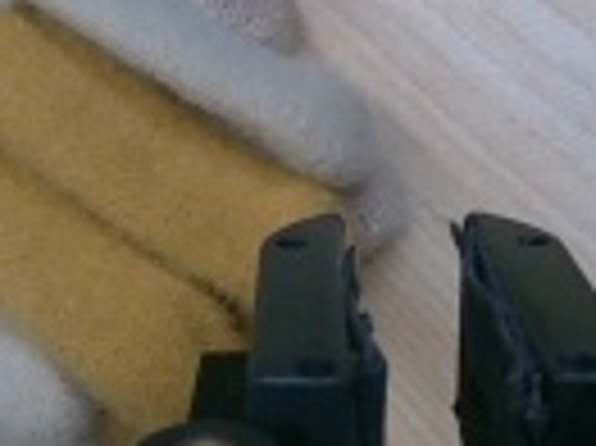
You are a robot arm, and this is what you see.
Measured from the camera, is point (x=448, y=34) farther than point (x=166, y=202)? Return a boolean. true
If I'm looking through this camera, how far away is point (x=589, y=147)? 16.5 cm
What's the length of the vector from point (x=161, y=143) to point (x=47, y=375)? 3.8 cm
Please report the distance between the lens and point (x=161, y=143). 14.7 cm
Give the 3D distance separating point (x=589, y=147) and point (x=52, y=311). 9.1 cm
